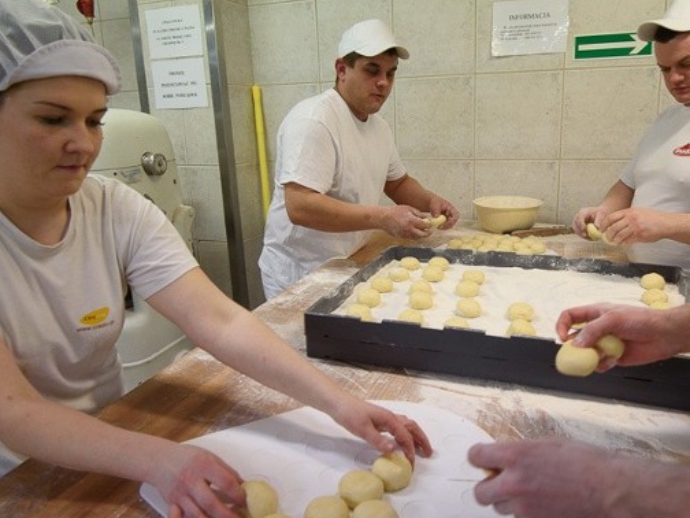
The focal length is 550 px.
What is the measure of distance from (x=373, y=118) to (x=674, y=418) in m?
1.86

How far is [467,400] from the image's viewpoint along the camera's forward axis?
3.96ft

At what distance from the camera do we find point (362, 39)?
7.44 feet

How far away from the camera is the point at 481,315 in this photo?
1.59 metres

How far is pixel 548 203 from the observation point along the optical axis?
288 cm

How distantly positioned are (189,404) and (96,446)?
284 millimetres

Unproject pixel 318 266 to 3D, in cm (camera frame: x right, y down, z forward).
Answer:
(-11, 3, 237)

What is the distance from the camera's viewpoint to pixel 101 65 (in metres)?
1.15

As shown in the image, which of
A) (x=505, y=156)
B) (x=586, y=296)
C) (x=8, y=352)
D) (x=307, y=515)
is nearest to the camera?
(x=307, y=515)

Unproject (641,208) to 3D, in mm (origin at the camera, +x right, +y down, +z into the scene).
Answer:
(1026, -173, 1824)

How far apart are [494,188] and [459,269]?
4.09ft

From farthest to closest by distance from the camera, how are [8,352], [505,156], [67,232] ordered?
[505,156] > [67,232] > [8,352]

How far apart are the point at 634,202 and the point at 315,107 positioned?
1368 mm

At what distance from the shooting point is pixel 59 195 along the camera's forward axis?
1198mm

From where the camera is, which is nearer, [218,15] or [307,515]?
[307,515]

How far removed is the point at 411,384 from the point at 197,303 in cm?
53

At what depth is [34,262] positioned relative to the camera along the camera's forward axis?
1227 millimetres

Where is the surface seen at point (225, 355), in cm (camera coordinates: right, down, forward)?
(-26, 22, 127)

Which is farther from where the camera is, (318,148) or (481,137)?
(481,137)

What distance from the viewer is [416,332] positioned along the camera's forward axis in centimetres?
129

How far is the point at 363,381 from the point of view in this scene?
132 cm

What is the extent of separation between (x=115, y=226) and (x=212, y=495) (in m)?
0.74

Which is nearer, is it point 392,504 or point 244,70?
point 392,504
